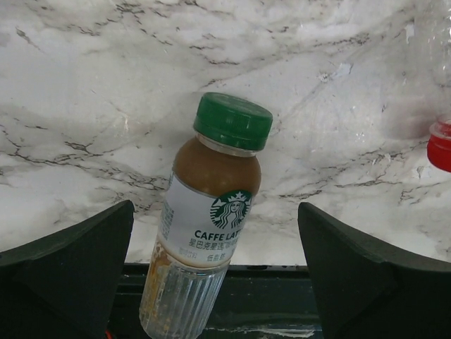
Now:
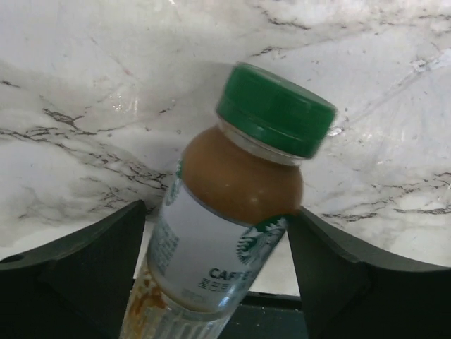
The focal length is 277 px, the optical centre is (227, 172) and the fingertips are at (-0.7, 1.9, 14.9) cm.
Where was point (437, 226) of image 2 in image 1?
[372, 195]
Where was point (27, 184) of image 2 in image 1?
[58, 197]
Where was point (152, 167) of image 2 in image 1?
[145, 174]
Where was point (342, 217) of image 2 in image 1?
[295, 196]
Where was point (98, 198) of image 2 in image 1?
[109, 201]
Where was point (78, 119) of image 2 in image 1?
[89, 146]
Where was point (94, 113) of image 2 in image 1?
[99, 140]
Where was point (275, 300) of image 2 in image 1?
[259, 271]
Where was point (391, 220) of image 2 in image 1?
[335, 194]
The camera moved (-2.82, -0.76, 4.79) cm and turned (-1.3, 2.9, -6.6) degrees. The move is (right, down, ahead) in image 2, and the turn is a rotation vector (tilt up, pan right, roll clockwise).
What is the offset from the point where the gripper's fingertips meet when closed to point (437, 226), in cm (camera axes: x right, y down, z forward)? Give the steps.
In image 1: (372, 195)
Lens distortion: small
Without the rotation = (372, 195) rotated by (1.3, -2.9, 6.6) degrees = (351, 203)
Shift in x = 351 - 437 = -86 px
Pixels from centre = 351 - 227 = 124 px
Depth = (focal length × move right - pixels from centre × move ahead) / shift = (277 × (-2.82) - 124 × 4.79) / (-86) = (-781.14 - 593.96) / (-86) = -1375.1 / (-86) = 16.0 cm
Right of the camera ≈ 12.3 cm
Down from the camera ≈ 3.1 cm
From the fingertips = (right, down, depth) - fingertips = (12.3, 3.1, 16.0) - (-0.7, 1.9, 14.9) = (13.0, 1.2, 1.1) cm
Would the fingertips close on that exact spot? no
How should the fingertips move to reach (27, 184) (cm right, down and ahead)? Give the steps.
In image 1: (58, 197)
Lens distortion: small
Without the rotation = (58, 197) rotated by (1.3, -2.9, 6.6) degrees = (37, 170)
Shift in y = 170 - 184 = -14 px
Pixels from centre = 170 - 172 = -2 px
Depth = (focal length × move down - pixels from centre × move ahead) / shift = (277 × (-0.76) - (-2) × 4.79) / (-14) = (-210.52 - (-9.58)) / (-14) = -200.94 / (-14) = 14.4 cm
Right of the camera = (x - centre x) × depth / focal length = (27 - 227) × 14.4 / 277 = -10.4 cm
Down from the camera = (y - centre y) × depth / focal length = (184 - 172) × 14.4 / 277 = 0.6 cm
From the fingertips = (right, down, depth) - fingertips = (-10.4, 0.6, 14.4) - (-0.7, 1.9, 14.9) = (-9.7, -1.3, -0.5) cm
Would the fingertips close on that exact spot? no
